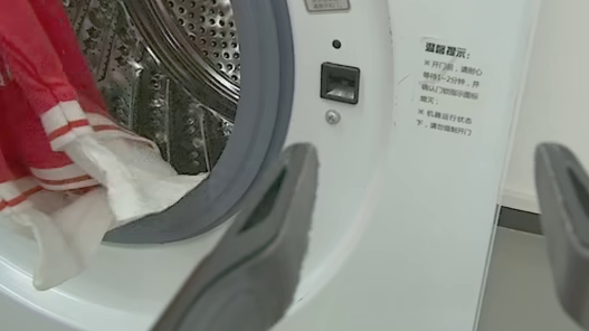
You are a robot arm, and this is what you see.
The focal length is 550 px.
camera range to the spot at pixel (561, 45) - 0.786 meters.
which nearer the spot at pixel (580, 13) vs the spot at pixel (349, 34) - The spot at pixel (349, 34).
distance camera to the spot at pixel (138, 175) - 0.303 meters.
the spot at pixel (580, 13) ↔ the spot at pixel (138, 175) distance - 0.709 meters.
